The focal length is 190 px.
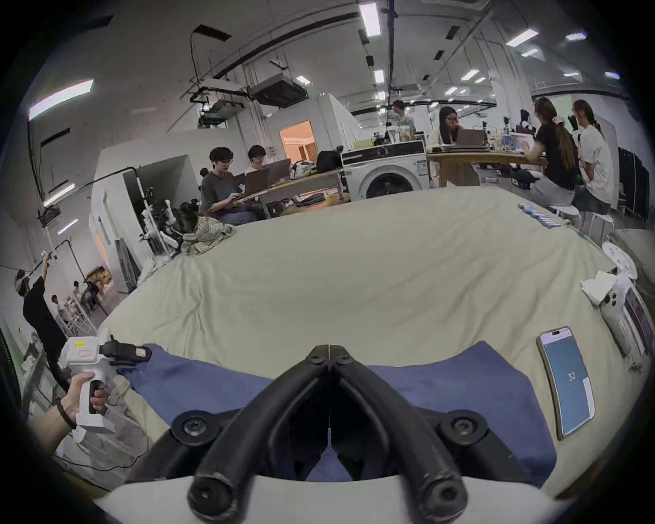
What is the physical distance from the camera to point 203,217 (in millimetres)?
962

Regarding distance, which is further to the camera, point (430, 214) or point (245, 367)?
point (430, 214)

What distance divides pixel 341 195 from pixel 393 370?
1.497 meters

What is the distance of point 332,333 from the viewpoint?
27.4 centimetres

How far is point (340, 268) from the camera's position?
425mm

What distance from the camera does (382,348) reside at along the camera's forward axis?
22.9 centimetres

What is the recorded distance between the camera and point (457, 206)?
0.583 m

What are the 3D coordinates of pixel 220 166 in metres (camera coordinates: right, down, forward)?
(-1.051, -0.943, 1.571)

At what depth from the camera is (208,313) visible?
39.1 cm

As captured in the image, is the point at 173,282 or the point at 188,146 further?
the point at 188,146

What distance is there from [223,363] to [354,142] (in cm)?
789.3

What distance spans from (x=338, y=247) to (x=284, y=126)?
665.7 cm

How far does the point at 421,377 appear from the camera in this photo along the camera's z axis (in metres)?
0.176

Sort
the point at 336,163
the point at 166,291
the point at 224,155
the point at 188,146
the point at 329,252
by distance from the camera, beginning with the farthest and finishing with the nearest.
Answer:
the point at 188,146 → the point at 224,155 → the point at 336,163 → the point at 166,291 → the point at 329,252

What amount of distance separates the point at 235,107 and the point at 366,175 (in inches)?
226.98

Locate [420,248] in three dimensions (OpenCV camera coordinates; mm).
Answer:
(213, -31, 411)

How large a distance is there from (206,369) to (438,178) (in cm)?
155.9

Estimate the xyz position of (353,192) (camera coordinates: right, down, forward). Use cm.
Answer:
(18.7, -50.9, 134.5)

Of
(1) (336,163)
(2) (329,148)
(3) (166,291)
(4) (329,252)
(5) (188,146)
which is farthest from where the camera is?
(2) (329,148)

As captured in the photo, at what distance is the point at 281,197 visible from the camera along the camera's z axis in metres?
1.597

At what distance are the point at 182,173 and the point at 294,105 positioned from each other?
13.150 ft

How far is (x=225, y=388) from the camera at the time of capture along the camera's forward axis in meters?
0.210

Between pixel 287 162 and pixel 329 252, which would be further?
pixel 287 162
